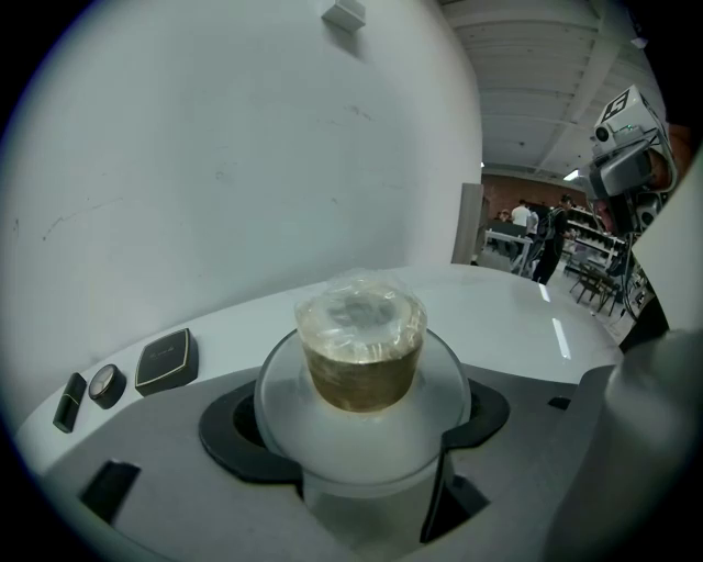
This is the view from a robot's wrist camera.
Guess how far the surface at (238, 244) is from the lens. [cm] 20.1 cm
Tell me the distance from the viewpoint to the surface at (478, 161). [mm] 1056 mm
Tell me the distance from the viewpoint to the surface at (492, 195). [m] 3.858 m
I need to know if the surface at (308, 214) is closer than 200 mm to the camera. no
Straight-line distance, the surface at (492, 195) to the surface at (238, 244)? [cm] 625.0 cm
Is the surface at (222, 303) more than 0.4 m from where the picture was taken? no
